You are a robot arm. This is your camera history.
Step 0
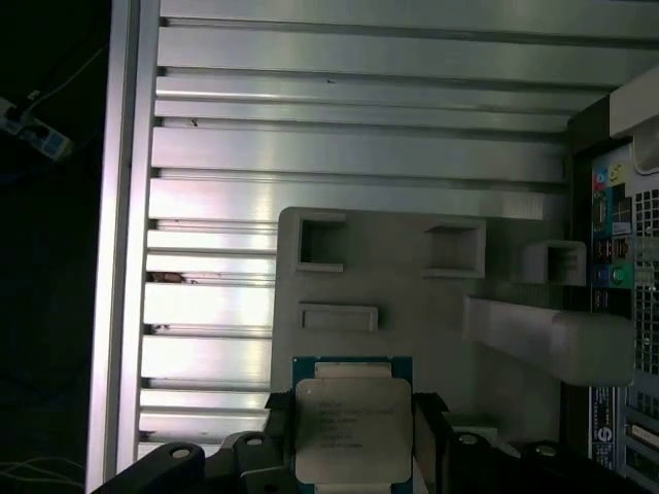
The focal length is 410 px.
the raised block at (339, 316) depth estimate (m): 0.291
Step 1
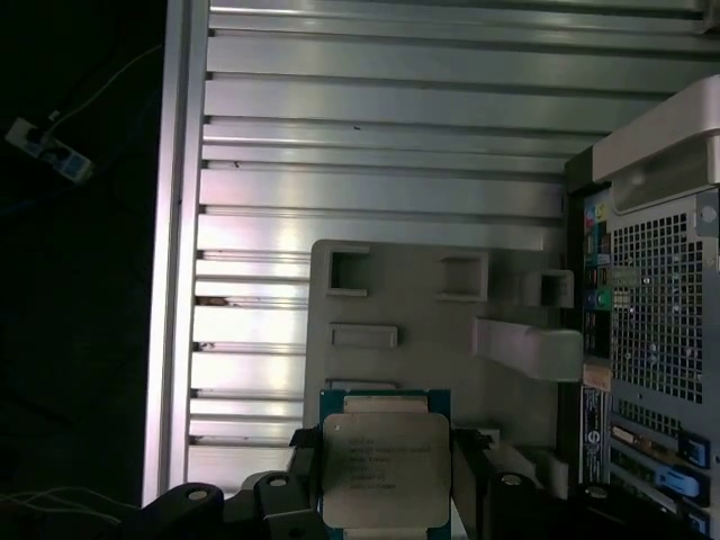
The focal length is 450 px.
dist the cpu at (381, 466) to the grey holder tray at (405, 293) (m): 0.245
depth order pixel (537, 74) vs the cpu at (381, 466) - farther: pixel (537, 74)
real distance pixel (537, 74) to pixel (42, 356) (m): 1.331
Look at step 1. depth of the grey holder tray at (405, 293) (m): 0.381
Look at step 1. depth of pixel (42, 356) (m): 1.173
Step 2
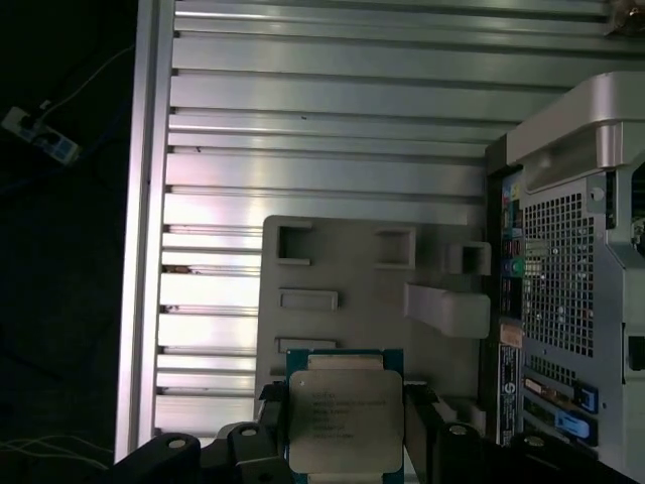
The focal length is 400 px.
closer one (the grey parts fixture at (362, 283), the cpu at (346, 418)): cpu
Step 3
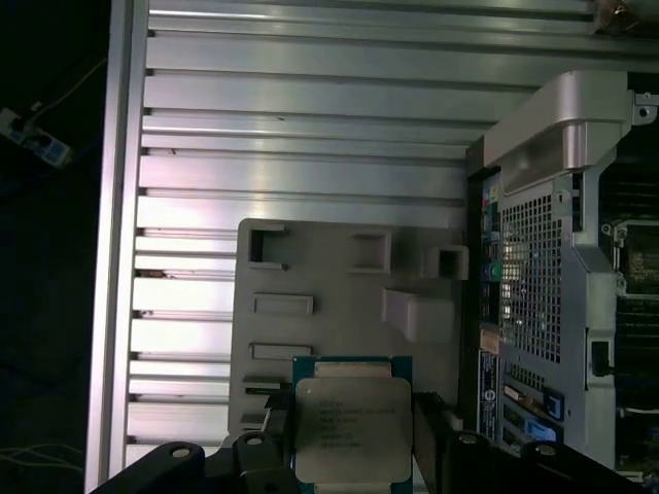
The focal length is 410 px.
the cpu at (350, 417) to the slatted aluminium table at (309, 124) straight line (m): 0.320
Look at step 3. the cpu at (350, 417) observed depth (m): 0.144
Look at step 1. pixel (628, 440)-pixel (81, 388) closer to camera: pixel (628, 440)
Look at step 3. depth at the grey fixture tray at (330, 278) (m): 0.389
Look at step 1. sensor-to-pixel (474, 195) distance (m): 0.393
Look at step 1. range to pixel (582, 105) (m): 0.399
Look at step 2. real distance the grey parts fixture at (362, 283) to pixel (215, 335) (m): 0.153
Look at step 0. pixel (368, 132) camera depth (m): 0.316
